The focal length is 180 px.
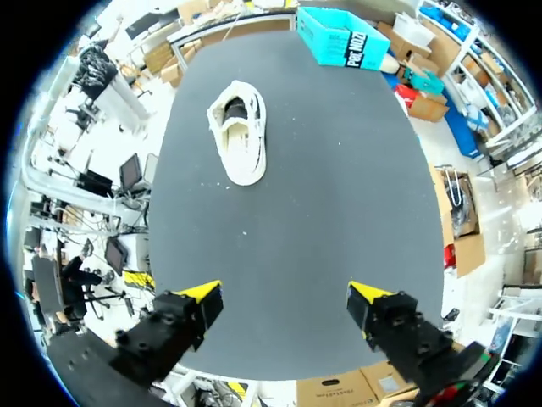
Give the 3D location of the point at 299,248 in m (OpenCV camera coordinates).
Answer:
(0.030, 0.057, 0.312)

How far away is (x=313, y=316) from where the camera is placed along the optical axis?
28.9 cm

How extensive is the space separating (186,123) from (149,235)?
11.94 inches

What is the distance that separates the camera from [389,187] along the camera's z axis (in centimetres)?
32.3

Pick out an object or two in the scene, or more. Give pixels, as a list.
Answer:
- teal cardboard shoebox [343, 38]

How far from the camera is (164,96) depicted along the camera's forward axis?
1.449 m

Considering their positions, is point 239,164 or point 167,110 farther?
point 167,110

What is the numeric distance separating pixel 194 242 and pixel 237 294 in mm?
134

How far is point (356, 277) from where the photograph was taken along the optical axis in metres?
0.298

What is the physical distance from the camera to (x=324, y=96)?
1.211ft

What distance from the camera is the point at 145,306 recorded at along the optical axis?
1.036 meters

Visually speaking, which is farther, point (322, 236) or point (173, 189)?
point (173, 189)

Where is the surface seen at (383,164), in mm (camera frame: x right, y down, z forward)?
(220, -115, 332)

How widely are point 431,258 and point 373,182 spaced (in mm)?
227

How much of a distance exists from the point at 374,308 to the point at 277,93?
475 mm

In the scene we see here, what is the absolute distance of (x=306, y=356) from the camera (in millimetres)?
273

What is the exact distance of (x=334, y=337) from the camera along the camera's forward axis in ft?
0.913

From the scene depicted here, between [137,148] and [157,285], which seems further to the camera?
[137,148]
